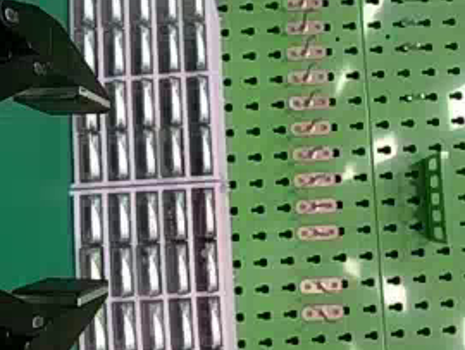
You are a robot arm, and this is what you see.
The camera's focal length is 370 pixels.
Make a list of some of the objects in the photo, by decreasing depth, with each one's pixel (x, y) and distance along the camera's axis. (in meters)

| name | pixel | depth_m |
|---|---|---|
| silver metal piece | [307, 28] | 0.725 |
| silver metal piece | [305, 154] | 0.711 |
| silver metal piece | [319, 180] | 0.709 |
| silver metal piece | [114, 38] | 0.563 |
| silver metal piece | [142, 40] | 0.563 |
| silver metal piece | [119, 204] | 0.551 |
| silver metal piece | [92, 233] | 0.546 |
| silver metal piece | [123, 275] | 0.544 |
| silver metal piece | [150, 275] | 0.542 |

